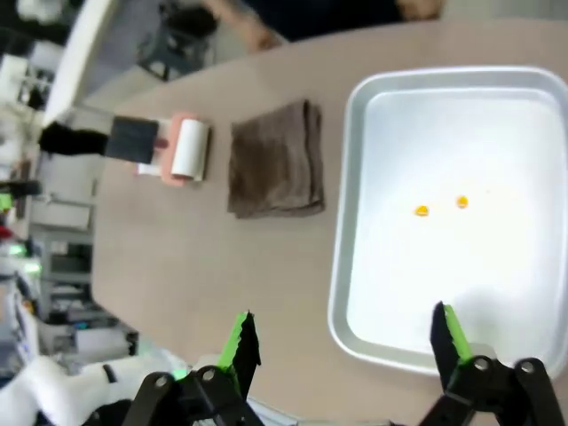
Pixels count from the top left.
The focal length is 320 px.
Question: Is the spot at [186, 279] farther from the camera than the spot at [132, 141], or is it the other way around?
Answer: spot at [186, 279]

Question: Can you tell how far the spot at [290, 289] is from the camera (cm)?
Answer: 44.7

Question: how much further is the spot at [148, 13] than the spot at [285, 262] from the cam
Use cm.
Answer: 198.3

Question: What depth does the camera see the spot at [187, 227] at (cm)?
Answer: 58.6

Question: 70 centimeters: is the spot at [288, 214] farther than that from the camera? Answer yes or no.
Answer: No.

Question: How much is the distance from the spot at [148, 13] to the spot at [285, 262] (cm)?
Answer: 309.6

